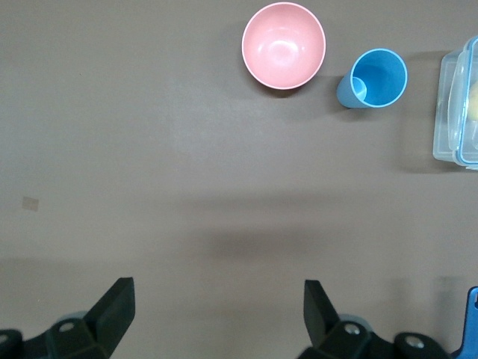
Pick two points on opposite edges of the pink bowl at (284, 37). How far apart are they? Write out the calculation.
True span ≈ 13.4 cm
Opposite edges: (242, 45), (325, 45)
Span in the image = 325 − 242 = 83 px
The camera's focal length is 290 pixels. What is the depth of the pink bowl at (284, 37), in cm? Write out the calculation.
Depth = focal length × true span ÷ span in the image = 290 × 13.4 ÷ 83 = 46.8 cm
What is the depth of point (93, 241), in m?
0.553
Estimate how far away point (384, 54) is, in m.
0.420
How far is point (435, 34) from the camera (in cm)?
51.0
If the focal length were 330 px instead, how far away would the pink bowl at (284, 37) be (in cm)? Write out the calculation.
Depth = focal length × true span ÷ span in the image = 330 × 13.4 ÷ 83 = 53.3 cm
